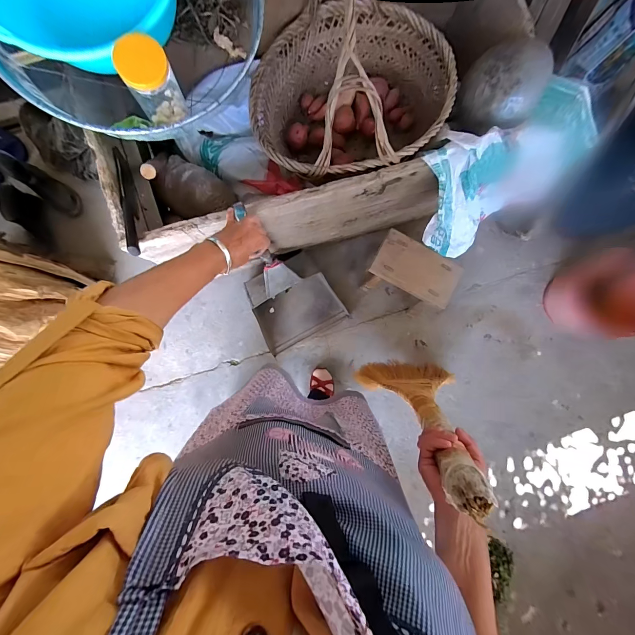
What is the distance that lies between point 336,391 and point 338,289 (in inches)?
15.28

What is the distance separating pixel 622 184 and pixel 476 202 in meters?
0.597

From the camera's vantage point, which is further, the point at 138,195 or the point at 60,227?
the point at 60,227

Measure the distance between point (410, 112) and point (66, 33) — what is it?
78.5 cm

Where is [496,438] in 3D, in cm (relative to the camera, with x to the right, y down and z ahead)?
(66.6, 45.1, 116.9)

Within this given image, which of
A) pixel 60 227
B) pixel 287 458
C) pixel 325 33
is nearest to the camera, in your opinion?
pixel 287 458

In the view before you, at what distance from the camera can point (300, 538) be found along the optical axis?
15.1cm

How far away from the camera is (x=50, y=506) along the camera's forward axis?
0.159m

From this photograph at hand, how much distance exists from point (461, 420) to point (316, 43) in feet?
4.316

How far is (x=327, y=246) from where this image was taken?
1169 mm

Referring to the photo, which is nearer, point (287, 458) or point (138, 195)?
point (287, 458)

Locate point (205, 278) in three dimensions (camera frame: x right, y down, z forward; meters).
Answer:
(-0.146, -0.051, 0.407)

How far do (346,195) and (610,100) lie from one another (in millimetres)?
1234

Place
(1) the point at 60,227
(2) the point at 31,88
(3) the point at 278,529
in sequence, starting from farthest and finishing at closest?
(1) the point at 60,227 → (2) the point at 31,88 → (3) the point at 278,529

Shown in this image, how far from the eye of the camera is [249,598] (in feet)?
0.489

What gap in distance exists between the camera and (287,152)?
86.1cm

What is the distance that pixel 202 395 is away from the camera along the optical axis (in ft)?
3.885

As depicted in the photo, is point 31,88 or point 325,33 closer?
point 31,88

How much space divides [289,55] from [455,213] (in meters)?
0.594

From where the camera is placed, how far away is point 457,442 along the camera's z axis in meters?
0.411

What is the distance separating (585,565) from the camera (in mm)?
1259

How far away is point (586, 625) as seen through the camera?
4.030 ft

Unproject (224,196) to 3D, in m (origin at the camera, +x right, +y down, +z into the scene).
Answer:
(-0.250, -0.325, 0.844)
